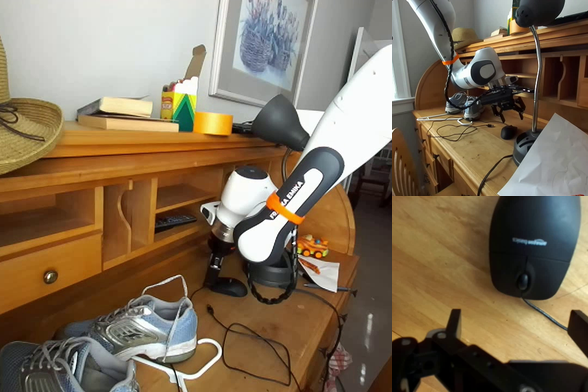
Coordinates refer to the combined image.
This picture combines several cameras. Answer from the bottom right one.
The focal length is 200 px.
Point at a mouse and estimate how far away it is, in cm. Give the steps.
Location: (534, 248)
Opposite edges: (489, 251), (570, 262)
Span in pixels = sqrt((570 - 489)**2 + (262 - 251)**2) = 82 px
True span ~ 5.7 cm
Depth = focal length * true span / span in pixels = 200 * 5.7 / 82 = 13.9 cm
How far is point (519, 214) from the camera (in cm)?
12.4
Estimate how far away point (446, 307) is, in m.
0.23
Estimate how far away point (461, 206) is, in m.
0.17
